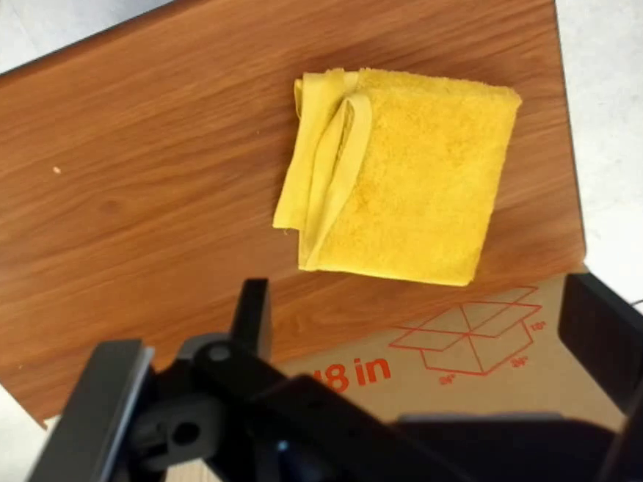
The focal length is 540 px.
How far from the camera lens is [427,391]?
0.48 meters

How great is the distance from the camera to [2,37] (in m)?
1.15

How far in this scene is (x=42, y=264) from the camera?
1.601 ft

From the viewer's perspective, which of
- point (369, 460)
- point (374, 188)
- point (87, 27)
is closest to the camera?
point (369, 460)

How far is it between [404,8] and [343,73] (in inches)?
2.51

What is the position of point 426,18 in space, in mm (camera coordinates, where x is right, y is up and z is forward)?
(77, 163, 393)

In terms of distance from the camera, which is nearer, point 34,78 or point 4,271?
point 34,78

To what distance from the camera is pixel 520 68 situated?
0.41 metres

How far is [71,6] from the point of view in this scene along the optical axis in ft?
3.70

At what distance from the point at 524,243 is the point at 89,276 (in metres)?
0.40

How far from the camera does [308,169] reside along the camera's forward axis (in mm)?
440

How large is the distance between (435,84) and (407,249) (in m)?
0.15

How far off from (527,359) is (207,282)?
0.30m

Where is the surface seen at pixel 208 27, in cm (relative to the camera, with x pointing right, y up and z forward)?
(-8.2, 15.5, 39.2)

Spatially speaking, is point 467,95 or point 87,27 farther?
point 87,27

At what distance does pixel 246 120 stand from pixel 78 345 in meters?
0.29

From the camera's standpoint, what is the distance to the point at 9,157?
434 mm

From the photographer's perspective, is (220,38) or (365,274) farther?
(365,274)

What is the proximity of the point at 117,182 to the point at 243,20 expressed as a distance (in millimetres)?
169

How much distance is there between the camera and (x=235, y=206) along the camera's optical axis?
0.47 meters

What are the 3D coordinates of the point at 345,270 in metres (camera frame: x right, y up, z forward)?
(0.022, -0.027, 0.491)

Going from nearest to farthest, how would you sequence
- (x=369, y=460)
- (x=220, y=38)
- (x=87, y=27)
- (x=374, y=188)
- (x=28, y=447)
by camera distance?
(x=369, y=460) < (x=220, y=38) < (x=374, y=188) < (x=87, y=27) < (x=28, y=447)

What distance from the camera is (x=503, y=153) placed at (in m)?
0.44
